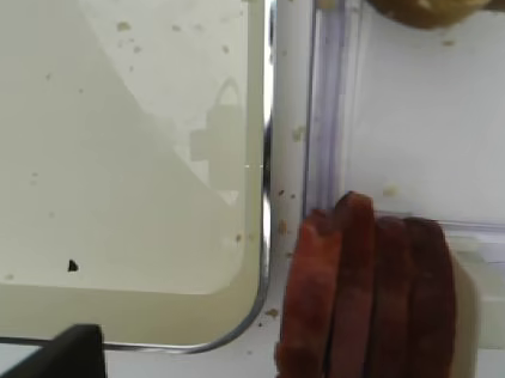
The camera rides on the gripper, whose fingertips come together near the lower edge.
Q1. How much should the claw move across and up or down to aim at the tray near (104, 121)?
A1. Lining up the fingers on the tray near (104, 121) means moving them 7.0 centimeters to the left and 2.8 centimeters up.

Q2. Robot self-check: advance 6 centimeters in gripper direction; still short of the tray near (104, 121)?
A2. yes

